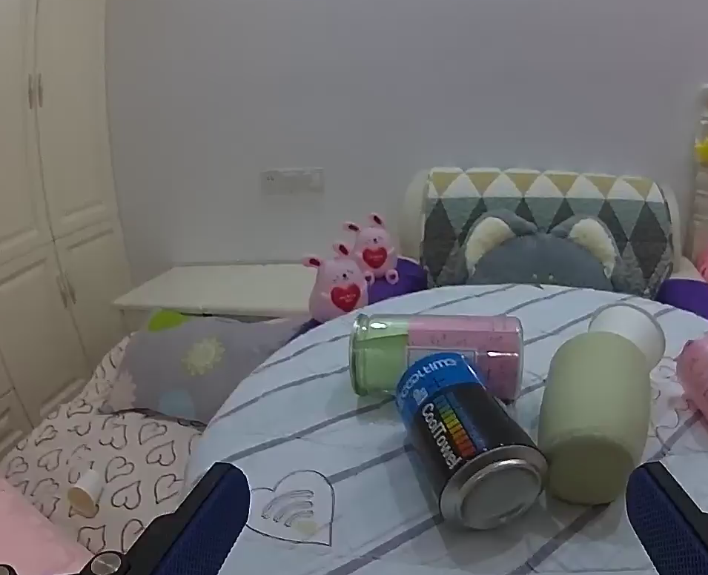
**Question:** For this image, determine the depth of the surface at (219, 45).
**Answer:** 1426 millimetres from the camera.

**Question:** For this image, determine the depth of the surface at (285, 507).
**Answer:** 258 millimetres from the camera.

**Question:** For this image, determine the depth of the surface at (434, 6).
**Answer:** 1127 millimetres from the camera.

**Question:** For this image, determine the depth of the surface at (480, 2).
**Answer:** 1075 millimetres from the camera.

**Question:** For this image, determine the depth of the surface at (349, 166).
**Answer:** 1418 millimetres from the camera.

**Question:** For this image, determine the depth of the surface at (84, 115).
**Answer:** 1638 millimetres from the camera.

